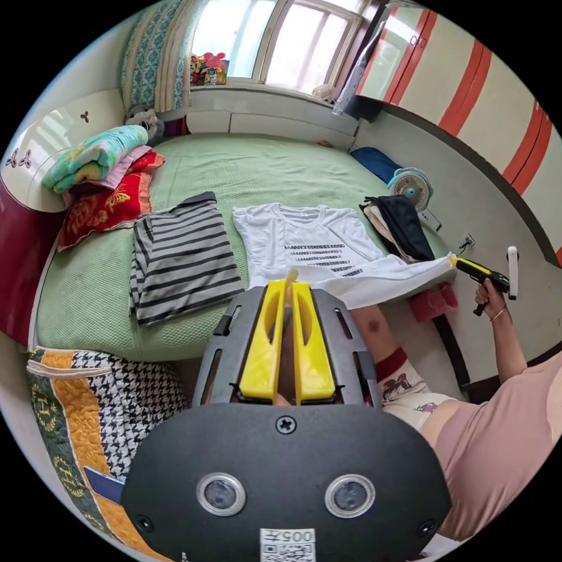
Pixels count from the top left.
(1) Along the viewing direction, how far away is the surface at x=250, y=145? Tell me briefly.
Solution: 1076 mm.
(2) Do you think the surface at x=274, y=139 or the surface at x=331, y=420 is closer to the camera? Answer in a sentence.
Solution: Pretty sure it's the surface at x=331, y=420.
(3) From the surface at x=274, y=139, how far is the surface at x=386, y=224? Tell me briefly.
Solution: About 1322 mm apart.
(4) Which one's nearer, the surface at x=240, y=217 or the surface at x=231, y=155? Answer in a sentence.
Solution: The nearer one is the surface at x=240, y=217.
